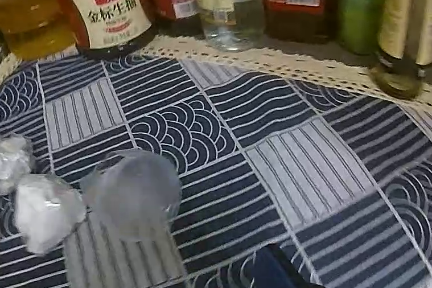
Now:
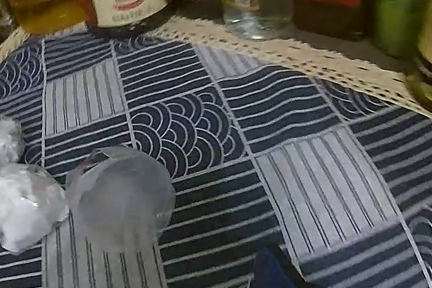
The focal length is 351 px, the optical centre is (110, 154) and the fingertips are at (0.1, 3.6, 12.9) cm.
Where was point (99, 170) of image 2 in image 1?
[117, 169]
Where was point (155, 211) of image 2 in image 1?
[165, 203]
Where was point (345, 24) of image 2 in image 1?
[312, 30]
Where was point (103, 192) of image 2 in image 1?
[120, 190]
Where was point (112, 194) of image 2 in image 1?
[128, 191]
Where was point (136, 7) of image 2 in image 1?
[125, 29]
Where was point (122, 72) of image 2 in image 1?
[116, 89]
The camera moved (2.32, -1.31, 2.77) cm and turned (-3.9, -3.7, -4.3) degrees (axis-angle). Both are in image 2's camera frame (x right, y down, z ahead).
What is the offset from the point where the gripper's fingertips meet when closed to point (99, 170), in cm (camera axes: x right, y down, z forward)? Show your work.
Match in image 1: (117, 169)
Lens distortion: small
Corrected for the turn = (117, 169) rotated by (3.9, 3.7, 4.3) degrees = (139, 146)
Shift in x = 139 - 99 = 40 px
Pixels from centre = 139 - 110 = 29 px
Depth = (focal length × move right - pixels from centre × move ahead) / shift = (351 × 2.32 - 29 × 2.77) / 40 = (814.32 - 80.33) / 40 = 733.99 / 40 = 18.3 cm
Right of the camera = (x - centre x) × depth / focal length = (99 - 110) × 18.3 / 351 = -0.6 cm
Down from the camera = (y - centre y) × depth / focal length = (170 - 154) × 18.3 / 351 = 0.8 cm
Offset = (right, down, depth) - fingertips = (-0.6, 0.8, 18.3) - (0.1, 3.6, 12.9) = (-0.7, -2.8, 5.4) cm
If I closed now, would that point be between the fingertips? no
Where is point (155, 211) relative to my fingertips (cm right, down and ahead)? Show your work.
Match in image 1: (165, 203)
Lens distortion: small
Corrected for the turn = (165, 203) rotated by (3.9, 3.7, 4.3) degrees = (185, 184)
Shift in x = 185 - 155 = 30 px
Pixels from centre = 185 - 110 = 75 px
Depth = (focal length × move right - pixels from centre × move ahead) / shift = (351 × 2.32 - 75 × 2.77) / 30 = (814.32 - 207.75) / 30 = 606.57 / 30 = 20.2 cm
Right of the camera = (x - centre x) × depth / focal length = (155 - 110) × 20.2 / 351 = 2.6 cm
Down from the camera = (y - centre y) × depth / focal length = (211 - 154) × 20.2 / 351 = 3.3 cm
Offset = (right, down, depth) - fingertips = (2.6, 3.3, 20.2) - (0.1, 3.6, 12.9) = (2.5, -0.3, 7.3) cm
If I closed now, would that point be between the fingertips? no
